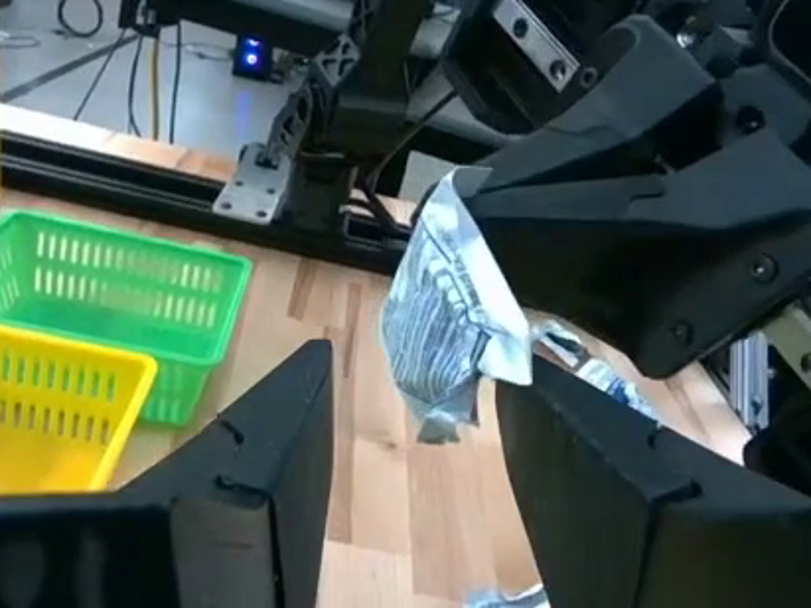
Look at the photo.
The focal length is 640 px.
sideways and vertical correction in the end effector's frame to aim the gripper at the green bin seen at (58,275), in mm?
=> Aligning the claw with the green bin seen at (58,275) in the tool frame takes 207 mm to the left and 94 mm down.
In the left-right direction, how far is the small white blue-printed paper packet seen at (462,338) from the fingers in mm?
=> Measured sideways from the fingers, the position of the small white blue-printed paper packet seen at (462,338) is 5 mm to the right.
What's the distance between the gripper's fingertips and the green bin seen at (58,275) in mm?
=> Measured from the fingertips, the green bin seen at (58,275) is 363 mm away.
